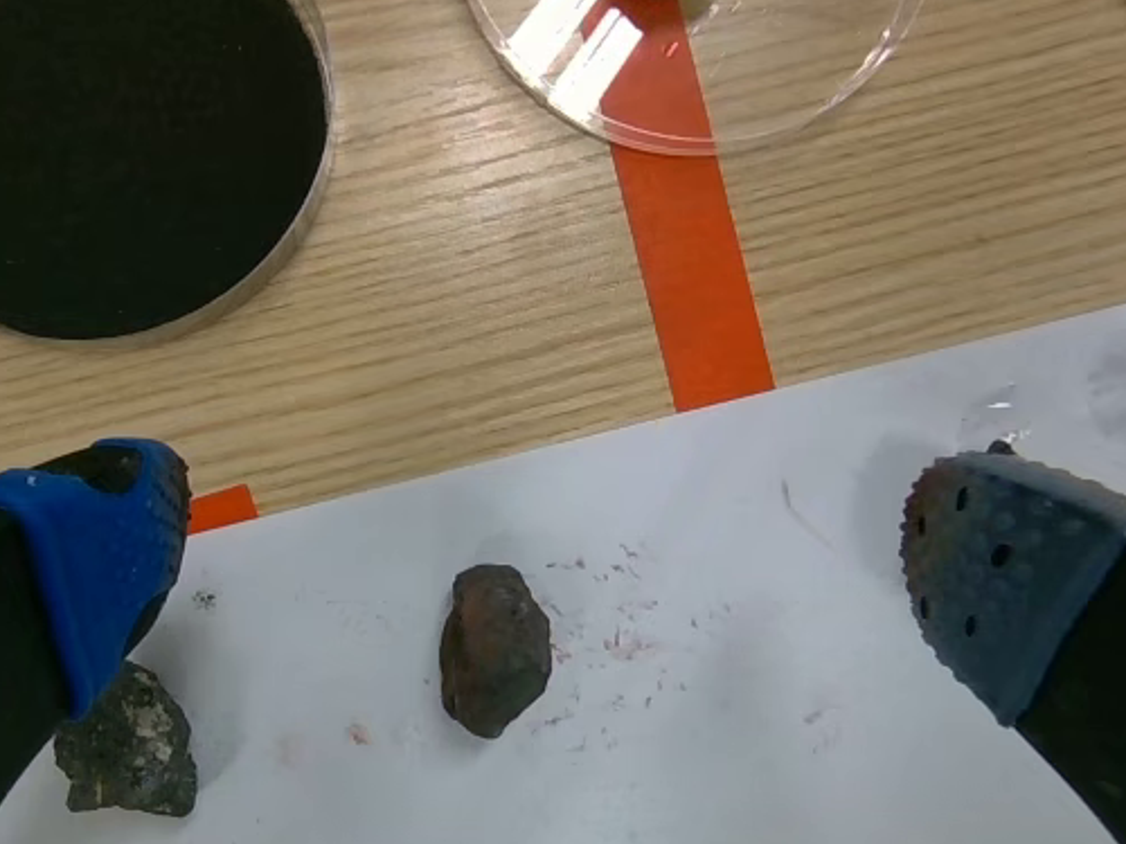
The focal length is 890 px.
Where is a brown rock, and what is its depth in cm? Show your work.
Pixel: (496, 631)
Endpoints: (495, 566), (495, 737)
Size in pixels = 737 - 566 = 171 px
True size ≈ 3.0 cm
Depth = focal length · true size / size in pixels = 890 · 3.0 / 171 = 15.6 cm
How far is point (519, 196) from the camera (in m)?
0.169
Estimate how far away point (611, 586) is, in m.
0.170
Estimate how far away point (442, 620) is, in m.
0.168
